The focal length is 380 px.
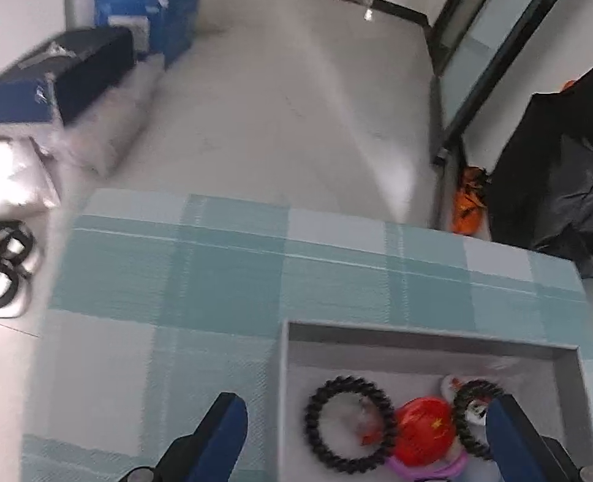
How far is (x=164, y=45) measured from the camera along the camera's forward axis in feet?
3.384

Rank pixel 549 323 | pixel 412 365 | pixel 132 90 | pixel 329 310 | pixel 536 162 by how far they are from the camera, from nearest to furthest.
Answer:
1. pixel 412 365
2. pixel 329 310
3. pixel 549 323
4. pixel 536 162
5. pixel 132 90

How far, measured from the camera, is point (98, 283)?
211 mm

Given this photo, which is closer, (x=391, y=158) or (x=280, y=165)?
(x=280, y=165)

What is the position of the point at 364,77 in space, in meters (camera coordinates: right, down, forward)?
(0.228, -0.619, 1.306)

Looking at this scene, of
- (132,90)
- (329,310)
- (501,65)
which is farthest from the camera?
(132,90)

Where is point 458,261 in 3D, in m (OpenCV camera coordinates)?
(0.125, 0.014, 0.273)

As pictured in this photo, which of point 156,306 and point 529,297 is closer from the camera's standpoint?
point 156,306

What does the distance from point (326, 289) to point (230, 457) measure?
6.02 inches

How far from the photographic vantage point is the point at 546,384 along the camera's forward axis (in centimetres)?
19.0

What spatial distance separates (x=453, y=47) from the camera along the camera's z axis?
122.2cm

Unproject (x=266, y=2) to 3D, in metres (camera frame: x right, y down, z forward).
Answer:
(-0.203, -1.207, 1.632)

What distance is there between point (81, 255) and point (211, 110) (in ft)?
2.891

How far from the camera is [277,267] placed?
0.240 meters

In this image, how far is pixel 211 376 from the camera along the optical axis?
0.193 m

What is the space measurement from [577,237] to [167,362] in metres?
0.461

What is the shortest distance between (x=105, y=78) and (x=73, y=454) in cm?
87.1

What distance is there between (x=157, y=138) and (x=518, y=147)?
0.812 meters

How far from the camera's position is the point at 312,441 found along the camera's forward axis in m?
0.175

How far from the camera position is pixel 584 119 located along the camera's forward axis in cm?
32.0

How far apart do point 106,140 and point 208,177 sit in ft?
0.854

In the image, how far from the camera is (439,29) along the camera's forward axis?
5.401 feet

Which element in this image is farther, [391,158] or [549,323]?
[391,158]
